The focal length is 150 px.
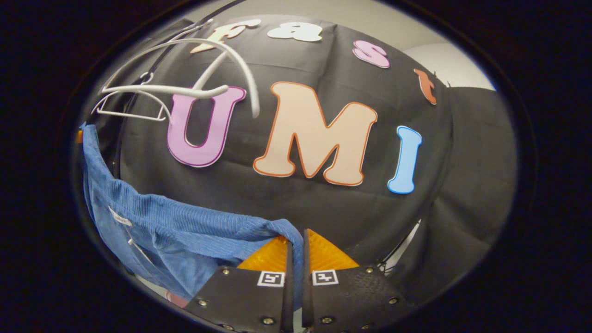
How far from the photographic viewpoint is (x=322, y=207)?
0.425 metres

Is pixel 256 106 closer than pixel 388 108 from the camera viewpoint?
Yes

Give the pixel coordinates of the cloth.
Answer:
(185, 226)

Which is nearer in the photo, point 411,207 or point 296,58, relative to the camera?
point 296,58

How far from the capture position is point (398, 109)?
1.391ft

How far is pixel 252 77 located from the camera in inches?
13.74

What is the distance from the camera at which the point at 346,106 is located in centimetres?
39.0

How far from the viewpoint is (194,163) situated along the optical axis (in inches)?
14.53

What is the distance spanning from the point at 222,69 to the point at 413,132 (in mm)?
749

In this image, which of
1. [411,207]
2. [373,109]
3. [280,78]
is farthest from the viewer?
[411,207]

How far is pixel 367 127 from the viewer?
1.340ft

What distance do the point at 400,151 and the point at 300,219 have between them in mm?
441

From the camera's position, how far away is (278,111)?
0.359 m

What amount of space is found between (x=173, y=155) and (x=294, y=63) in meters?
0.519

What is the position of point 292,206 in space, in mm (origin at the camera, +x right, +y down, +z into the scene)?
(-11, 119, 413)

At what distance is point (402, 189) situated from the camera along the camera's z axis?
0.458 metres

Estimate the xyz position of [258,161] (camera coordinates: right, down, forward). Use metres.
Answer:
(-0.099, -0.026, 0.382)

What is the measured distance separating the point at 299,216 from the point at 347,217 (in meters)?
0.159
